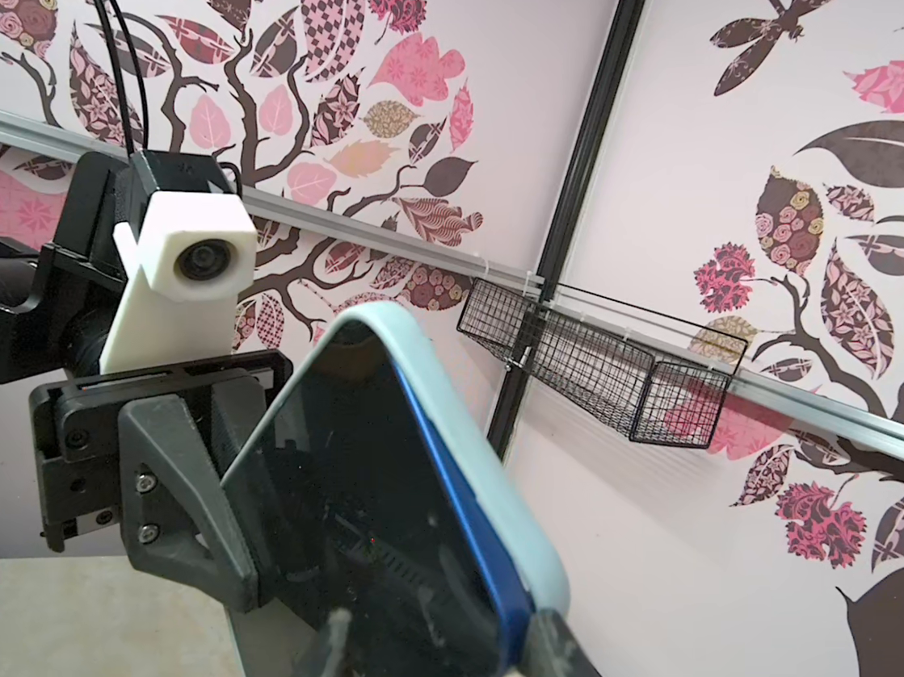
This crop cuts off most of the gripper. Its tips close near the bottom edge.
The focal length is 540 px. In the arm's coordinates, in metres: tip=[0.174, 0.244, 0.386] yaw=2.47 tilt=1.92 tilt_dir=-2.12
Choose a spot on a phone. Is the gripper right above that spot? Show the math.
Phone: pixel (357, 502)
Where the gripper would land: (432, 643)
Gap right in the picture ≈ -0.020 m
Gap up in the picture ≈ 0.025 m
Picture right, in the arm's axes = (cos(yaw), sin(yaw)) = (cos(2.47), sin(2.47)) = (-0.783, 0.622)
Picture up, in the arm's axes = (-sin(yaw), cos(yaw)) = (-0.622, -0.783)
Move = gap right × picture right + gap up × picture up = -0.020 × (-0.783, 0.622) + 0.025 × (-0.622, -0.783) = (0.000, -0.032) m
Goal = tip + move = (0.174, 0.244) + (0.000, -0.032) = (0.174, 0.212) m
Distance to move = √(0.000² + (-0.032)²) = 0.032 m
Lined up (within 0.02 m)? 0.032 ≥ 0.02, so no
